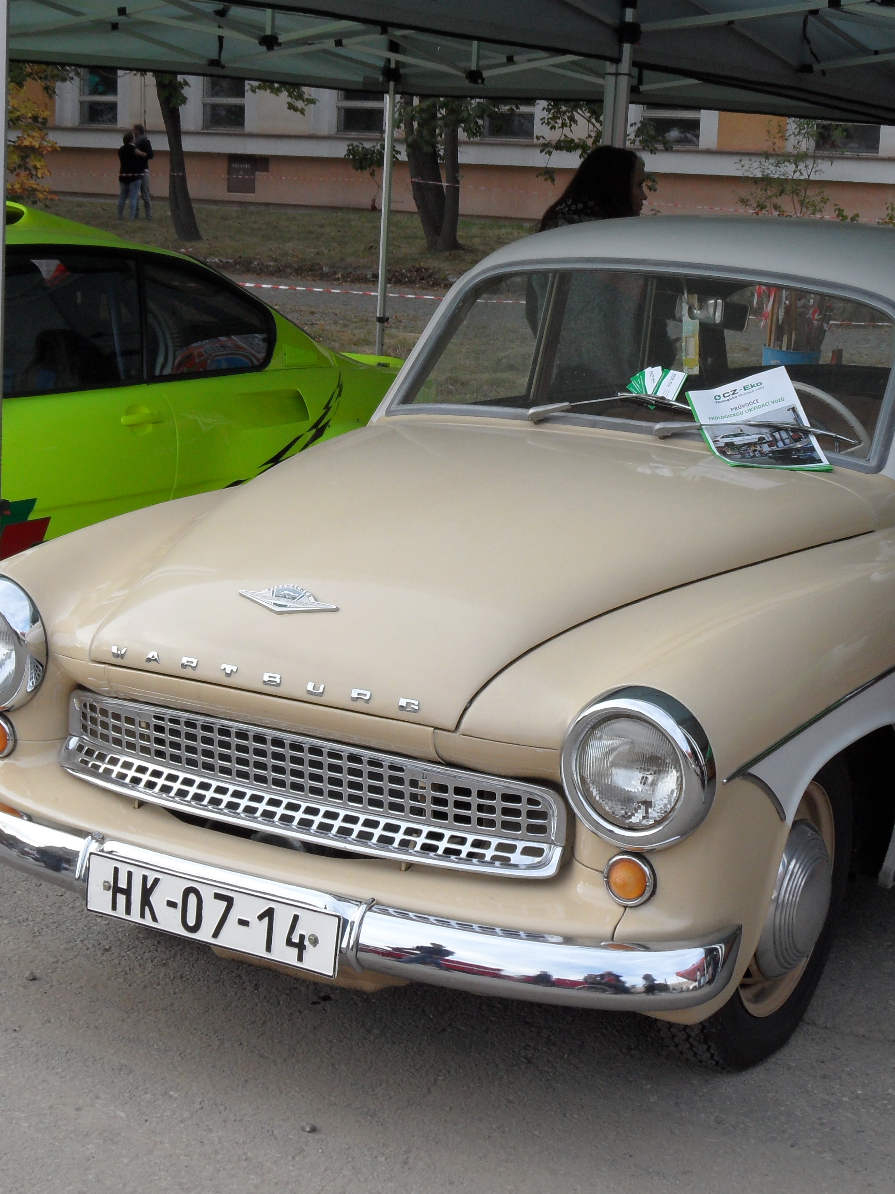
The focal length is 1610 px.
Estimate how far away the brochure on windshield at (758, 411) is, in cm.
390.0
